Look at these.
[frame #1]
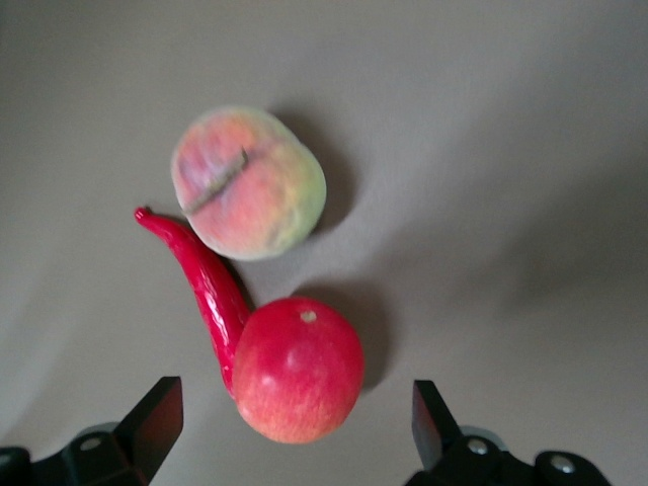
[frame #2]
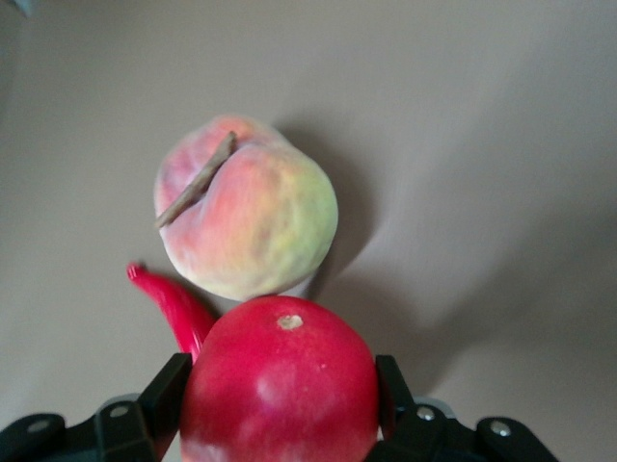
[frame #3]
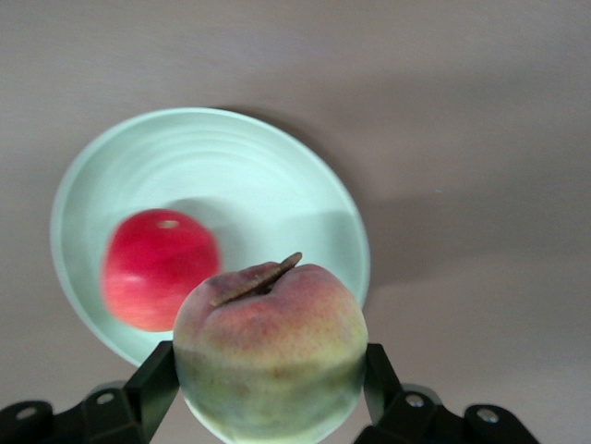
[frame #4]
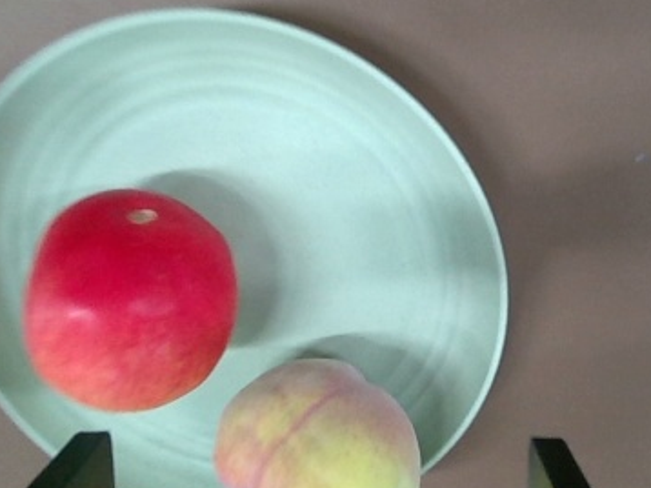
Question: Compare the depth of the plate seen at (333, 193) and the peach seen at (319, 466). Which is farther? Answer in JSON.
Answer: {"result": "plate"}

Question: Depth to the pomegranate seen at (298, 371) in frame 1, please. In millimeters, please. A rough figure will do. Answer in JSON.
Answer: {"result_mm": 194}

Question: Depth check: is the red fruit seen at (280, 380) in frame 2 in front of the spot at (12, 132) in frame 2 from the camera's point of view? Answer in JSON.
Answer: {"result": true}

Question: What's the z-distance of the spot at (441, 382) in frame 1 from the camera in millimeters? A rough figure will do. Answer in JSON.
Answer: {"result_mm": 242}

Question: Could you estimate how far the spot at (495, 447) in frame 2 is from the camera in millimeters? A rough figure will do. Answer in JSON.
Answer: {"result_mm": 94}

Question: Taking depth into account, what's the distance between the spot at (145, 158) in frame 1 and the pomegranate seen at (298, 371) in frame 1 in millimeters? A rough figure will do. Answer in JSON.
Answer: {"result_mm": 191}

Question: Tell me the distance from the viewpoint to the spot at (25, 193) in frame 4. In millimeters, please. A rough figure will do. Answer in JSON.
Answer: {"result_mm": 297}

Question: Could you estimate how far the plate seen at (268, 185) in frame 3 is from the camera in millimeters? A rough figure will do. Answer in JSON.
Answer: {"result_mm": 258}

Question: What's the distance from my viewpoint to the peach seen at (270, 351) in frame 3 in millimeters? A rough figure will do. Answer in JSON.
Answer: {"result_mm": 120}

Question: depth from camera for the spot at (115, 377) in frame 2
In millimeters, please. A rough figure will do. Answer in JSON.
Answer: {"result_mm": 260}

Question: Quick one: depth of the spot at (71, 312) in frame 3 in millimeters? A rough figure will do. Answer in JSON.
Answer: {"result_mm": 312}

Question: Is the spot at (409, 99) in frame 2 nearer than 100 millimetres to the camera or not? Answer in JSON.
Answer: {"result": false}

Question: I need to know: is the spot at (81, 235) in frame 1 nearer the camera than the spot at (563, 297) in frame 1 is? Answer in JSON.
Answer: {"result": false}

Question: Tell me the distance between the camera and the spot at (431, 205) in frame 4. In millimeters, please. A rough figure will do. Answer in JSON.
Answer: {"result_mm": 277}

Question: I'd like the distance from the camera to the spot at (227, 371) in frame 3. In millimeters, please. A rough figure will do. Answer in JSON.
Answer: {"result_mm": 120}

